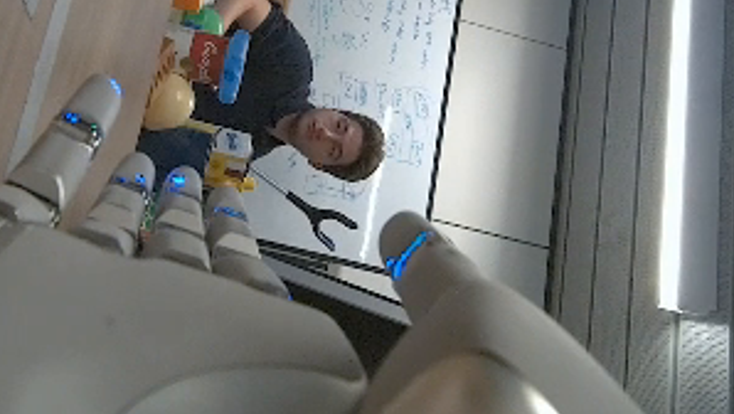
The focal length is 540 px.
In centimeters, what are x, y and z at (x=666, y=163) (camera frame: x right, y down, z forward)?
(85.6, -13.1, 172.9)

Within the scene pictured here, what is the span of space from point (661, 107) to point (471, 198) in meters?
0.711

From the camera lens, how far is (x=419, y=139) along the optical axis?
2.060 meters

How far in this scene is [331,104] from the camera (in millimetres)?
2005

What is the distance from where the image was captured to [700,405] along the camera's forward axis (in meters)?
1.678

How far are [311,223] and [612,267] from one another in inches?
40.76

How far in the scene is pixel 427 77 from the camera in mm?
2091

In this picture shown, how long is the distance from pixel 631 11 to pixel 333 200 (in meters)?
1.294

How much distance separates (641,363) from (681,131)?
0.662 meters

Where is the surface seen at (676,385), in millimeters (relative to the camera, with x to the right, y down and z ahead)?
(849, 446, 1748)

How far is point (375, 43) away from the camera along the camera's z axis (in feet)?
6.776

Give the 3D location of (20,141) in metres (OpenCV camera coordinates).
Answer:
(-0.150, -0.026, 0.216)

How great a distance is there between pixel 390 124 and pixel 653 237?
901 millimetres

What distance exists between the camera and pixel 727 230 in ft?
5.470

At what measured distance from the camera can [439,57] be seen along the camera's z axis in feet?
6.922

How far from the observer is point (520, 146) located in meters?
2.359

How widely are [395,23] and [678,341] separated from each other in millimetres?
1305

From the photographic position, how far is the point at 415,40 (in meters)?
2.098
